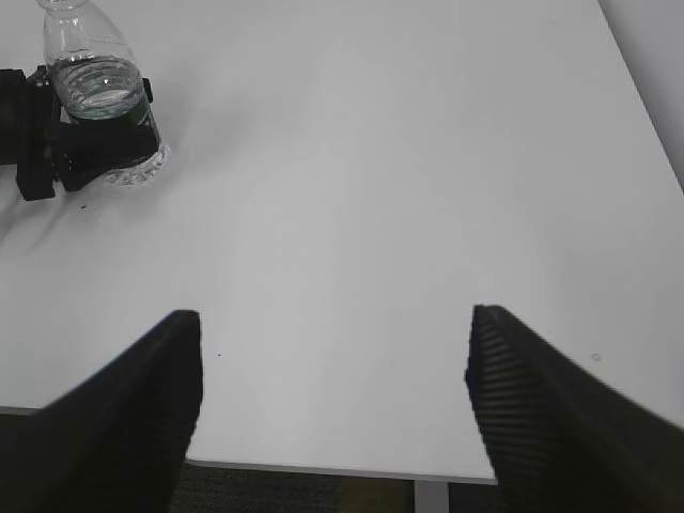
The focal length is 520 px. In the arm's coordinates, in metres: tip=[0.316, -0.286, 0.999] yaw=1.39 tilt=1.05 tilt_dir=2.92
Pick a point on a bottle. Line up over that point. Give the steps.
Bottle: at (96, 79)
Spot straight below the gripper: (304, 511)
Gap right in the picture ≈ -0.153 m
Gap up in the picture ≈ 0.256 m
Picture right, in the arm's axes = (cos(yaw), sin(yaw)) = (cos(1.39), sin(1.39)) = (0.180, 0.984)
Picture up, in the arm's axes = (-sin(yaw), cos(yaw)) = (-0.984, 0.180)
Move = gap right * picture right + gap up * picture up = -0.153 * (0.180, 0.984) + 0.256 * (-0.984, 0.180) = (-0.279, -0.104) m
Target = tip + move = (0.316, -0.286) + (-0.279, -0.104) = (0.037, -0.390) m
Distance to move = sqrt((-0.279)^2 + (-0.104)^2) = 0.298 m
Lined up to begin with (within 0.02 m)? 0.298 >= 0.02, so no
